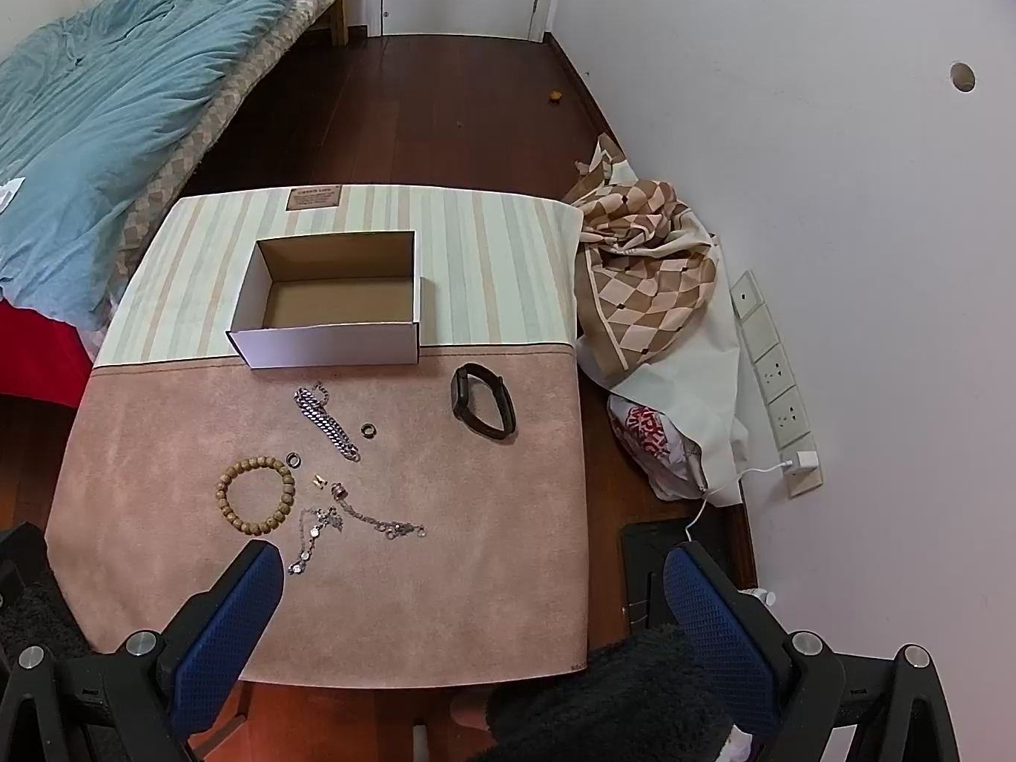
Query: Along the viewing direction, how far away is the black watch located at column 461, row 400? A rough figure will do.
Result: 43 centimetres
Query: Looking at this photo, what's the depth of the white cardboard box located at column 321, row 299? A rough figure will do.
Result: 47 centimetres
Query: Before I do anything, I need to know how wide the black watch located at column 461, row 400 is. A rough figure will do.
Result: 6 centimetres
Query: What's the as-the-crow-flies distance from the white cardboard box located at column 321, row 299 to the black watch located at column 461, row 400? A rough figure will do.
Result: 20 centimetres
